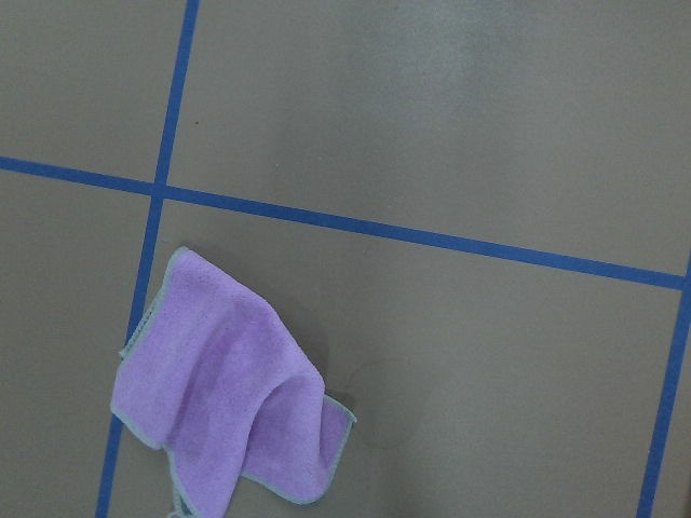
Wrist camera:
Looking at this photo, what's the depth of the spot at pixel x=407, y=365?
Roughly 376 millimeters from the viewpoint.
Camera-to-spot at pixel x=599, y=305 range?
363 millimeters from the camera.
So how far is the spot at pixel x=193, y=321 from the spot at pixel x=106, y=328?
I'd say 83 millimeters.
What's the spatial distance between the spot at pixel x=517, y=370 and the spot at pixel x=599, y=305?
About 76 millimeters, straight-line.
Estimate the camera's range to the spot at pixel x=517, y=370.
Close to 369 millimeters.
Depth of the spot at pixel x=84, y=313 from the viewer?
Around 398 millimeters.
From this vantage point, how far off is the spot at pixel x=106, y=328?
Maybe 397 millimeters.
